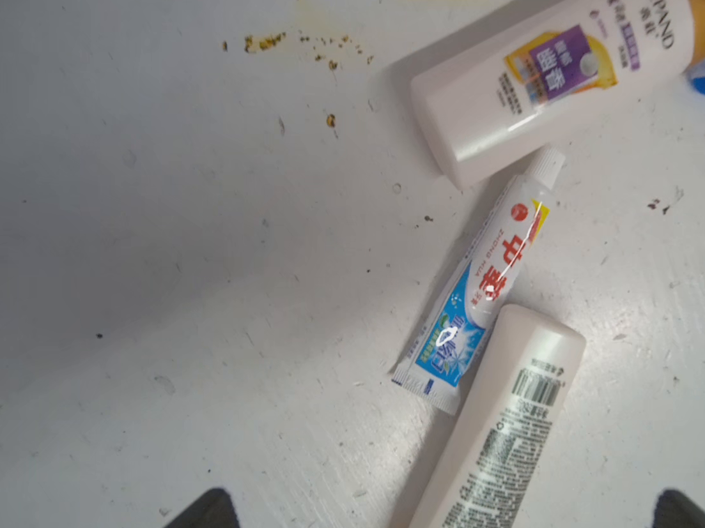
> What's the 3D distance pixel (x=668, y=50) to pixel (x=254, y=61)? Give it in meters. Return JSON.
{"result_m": 0.150}
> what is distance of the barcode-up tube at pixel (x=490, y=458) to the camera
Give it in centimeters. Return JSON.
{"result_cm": 15.8}
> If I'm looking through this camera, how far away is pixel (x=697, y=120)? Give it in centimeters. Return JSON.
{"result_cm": 16.3}
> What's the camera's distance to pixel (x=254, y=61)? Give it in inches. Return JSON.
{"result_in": 6.4}
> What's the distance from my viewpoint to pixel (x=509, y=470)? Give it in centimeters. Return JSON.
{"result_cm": 15.8}
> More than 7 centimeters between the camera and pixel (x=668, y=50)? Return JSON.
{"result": true}
